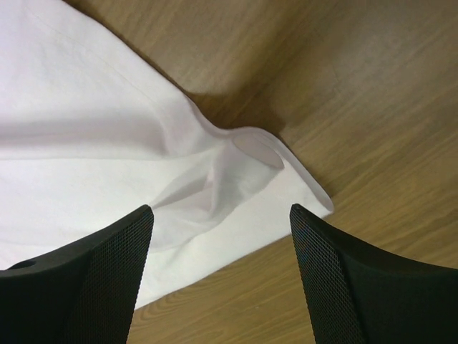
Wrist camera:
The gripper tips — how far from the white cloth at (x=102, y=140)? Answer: About 12.0 cm from the white cloth at (x=102, y=140).
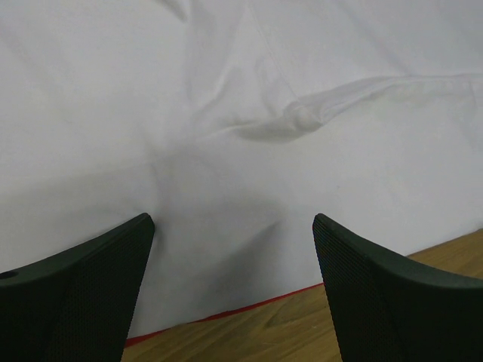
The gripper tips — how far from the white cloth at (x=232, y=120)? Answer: About 5.9 cm from the white cloth at (x=232, y=120).
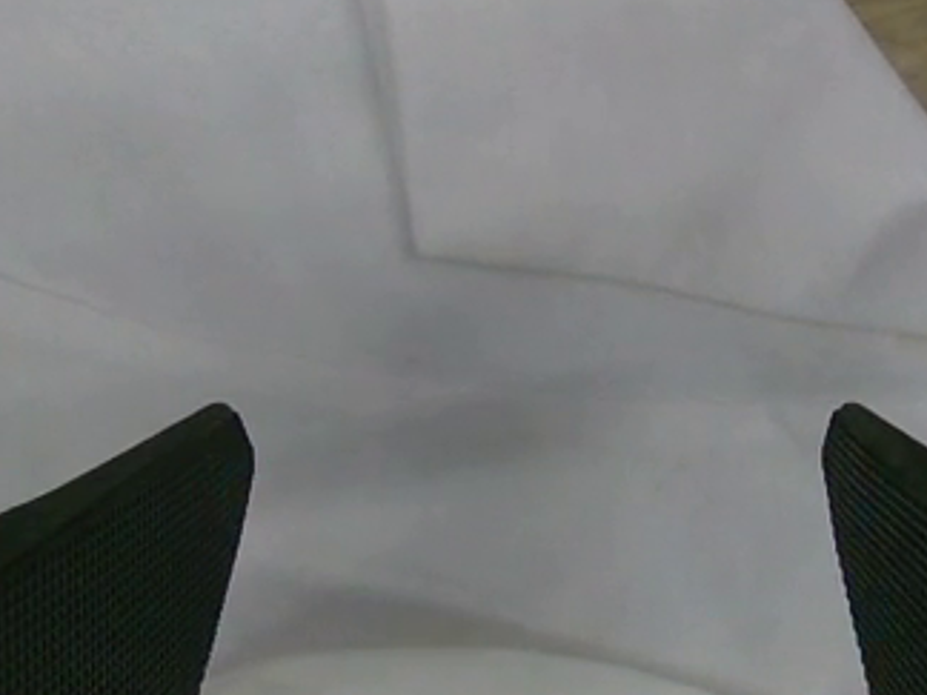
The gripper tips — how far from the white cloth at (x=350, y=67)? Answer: About 8.1 cm from the white cloth at (x=350, y=67).
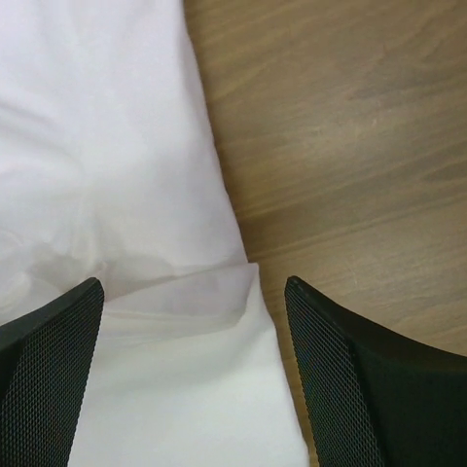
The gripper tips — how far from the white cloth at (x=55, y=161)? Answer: About 14.7 cm from the white cloth at (x=55, y=161).
